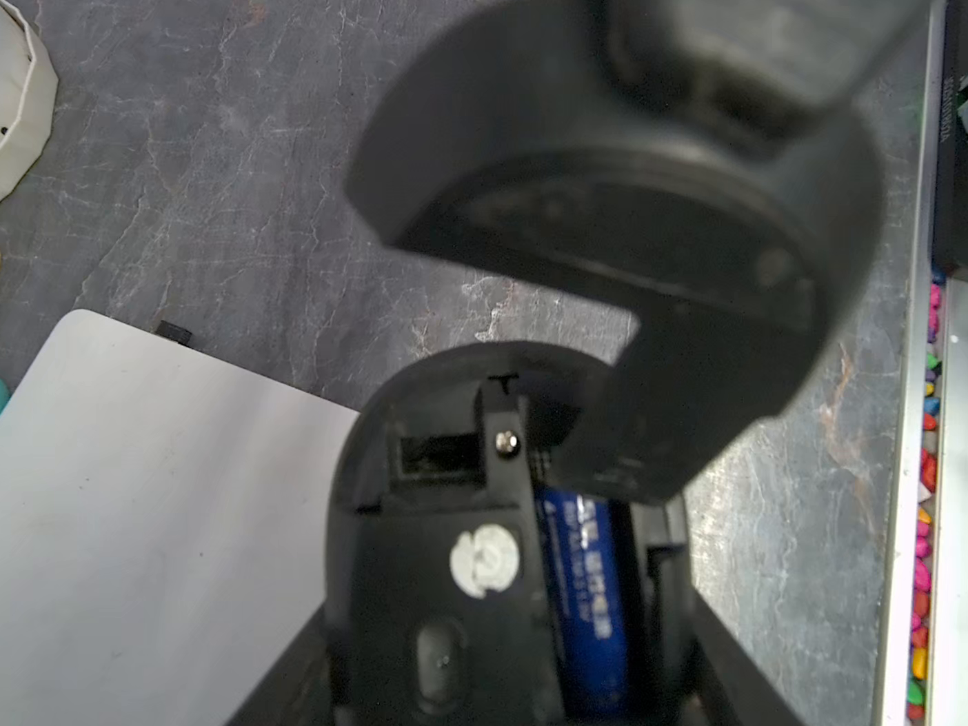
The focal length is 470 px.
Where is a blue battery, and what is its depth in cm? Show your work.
Location: (576, 544)
Endpoints: (551, 605), (621, 596)
Size in the image = √((621 − 551)² + (605 − 596)²) = 71 px
Actual size ≈ 1.1 cm
Distance = focal length × actual size / size in the image = 470 × 1.1 / 71 = 7.3 cm
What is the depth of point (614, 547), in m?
0.073
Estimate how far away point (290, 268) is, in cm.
24.0
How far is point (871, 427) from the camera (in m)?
0.217
